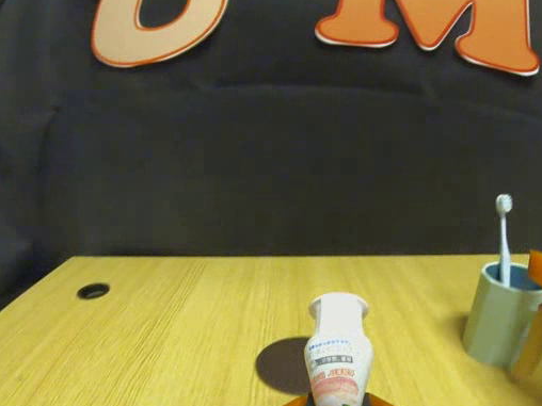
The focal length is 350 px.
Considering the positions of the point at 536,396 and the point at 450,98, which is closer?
the point at 536,396

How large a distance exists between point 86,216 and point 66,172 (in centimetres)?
10.2

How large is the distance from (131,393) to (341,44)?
548 mm

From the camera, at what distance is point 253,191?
0.528m

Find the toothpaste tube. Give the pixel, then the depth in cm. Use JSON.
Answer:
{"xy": [337, 374], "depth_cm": 11.2}

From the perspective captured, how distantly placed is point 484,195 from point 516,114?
0.175 metres

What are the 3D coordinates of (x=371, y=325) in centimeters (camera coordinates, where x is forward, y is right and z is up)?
(35.4, 11.3, -15.9)

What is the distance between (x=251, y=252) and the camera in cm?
56.2

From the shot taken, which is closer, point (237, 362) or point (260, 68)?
point (237, 362)

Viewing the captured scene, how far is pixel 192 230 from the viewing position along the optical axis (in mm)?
559

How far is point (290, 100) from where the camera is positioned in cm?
48.2

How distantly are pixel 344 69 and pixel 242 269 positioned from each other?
0.375 metres

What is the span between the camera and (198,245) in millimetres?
567

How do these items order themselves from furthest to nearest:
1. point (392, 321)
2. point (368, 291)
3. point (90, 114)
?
point (90, 114) > point (368, 291) > point (392, 321)

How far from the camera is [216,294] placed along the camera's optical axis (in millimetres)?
444

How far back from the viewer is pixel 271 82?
1.562 feet

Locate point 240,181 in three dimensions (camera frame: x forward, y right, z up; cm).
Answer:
(52.4, -4.7, 3.8)

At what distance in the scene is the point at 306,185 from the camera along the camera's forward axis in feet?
1.698
